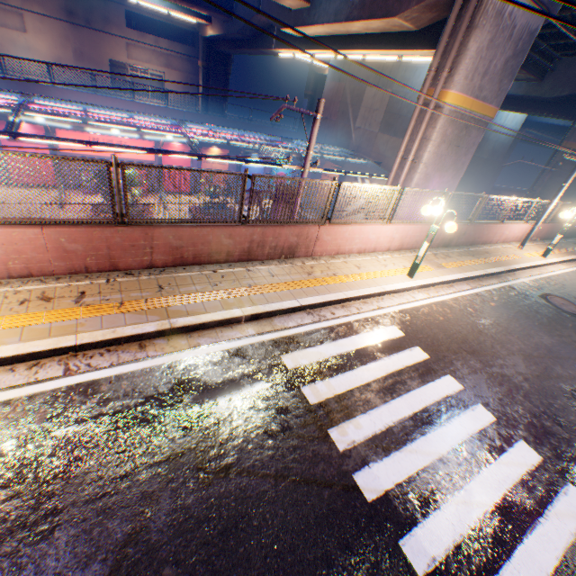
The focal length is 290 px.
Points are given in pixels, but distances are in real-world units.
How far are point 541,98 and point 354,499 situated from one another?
82.2 feet

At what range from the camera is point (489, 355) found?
6746mm

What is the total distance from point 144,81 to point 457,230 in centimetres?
4637

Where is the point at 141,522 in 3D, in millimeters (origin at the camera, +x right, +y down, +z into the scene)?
(-1536, 2463, 3025)

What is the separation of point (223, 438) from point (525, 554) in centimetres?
397

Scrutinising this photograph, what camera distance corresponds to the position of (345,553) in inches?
124

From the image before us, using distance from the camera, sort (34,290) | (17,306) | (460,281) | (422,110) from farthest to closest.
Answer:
1. (422,110)
2. (460,281)
3. (34,290)
4. (17,306)

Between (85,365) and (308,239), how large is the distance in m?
5.82

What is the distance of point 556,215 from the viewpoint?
20172 mm

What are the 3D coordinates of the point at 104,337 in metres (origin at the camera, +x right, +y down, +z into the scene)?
(-2.95, 0.79, 4.64)

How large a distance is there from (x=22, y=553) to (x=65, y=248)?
451 cm

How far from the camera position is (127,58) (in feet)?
118

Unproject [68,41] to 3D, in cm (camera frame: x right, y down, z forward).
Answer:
(-2499, -2807, 3284)

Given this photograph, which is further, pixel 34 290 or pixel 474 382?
pixel 474 382

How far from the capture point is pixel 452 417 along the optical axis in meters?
5.03

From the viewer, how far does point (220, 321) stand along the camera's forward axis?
18.4ft

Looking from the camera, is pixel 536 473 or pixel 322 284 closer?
pixel 536 473

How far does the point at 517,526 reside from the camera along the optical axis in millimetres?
3766

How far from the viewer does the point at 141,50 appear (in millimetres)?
36281

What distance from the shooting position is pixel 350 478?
151 inches

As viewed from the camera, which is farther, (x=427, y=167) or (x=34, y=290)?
(x=427, y=167)

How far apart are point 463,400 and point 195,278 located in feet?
19.5

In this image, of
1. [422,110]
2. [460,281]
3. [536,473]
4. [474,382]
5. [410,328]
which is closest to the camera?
[536,473]
